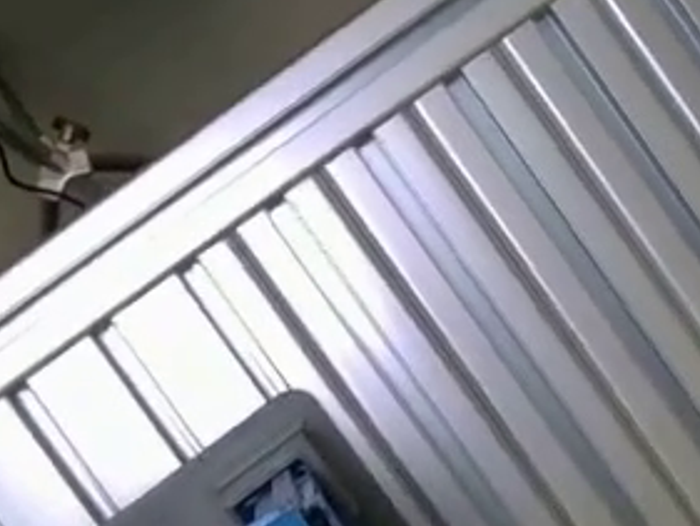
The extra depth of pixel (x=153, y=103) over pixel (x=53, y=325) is 83.2 centimeters.
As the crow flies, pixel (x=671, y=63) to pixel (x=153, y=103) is 89.0 centimeters.
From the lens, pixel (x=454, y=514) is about 35.7 centimeters away.
